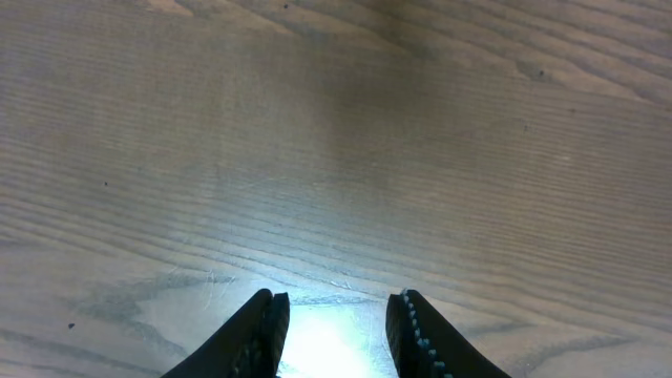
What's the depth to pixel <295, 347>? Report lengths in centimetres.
Around 25.0 cm.
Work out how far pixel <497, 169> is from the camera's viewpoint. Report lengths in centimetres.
It's about 25.2 cm away.
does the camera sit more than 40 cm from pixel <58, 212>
Nope.
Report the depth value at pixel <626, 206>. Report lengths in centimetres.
Around 25.6 cm.
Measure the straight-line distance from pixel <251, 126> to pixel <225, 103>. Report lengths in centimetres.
About 2.5 cm, straight-line.
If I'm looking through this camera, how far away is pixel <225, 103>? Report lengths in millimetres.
Somewhere near 244 mm.
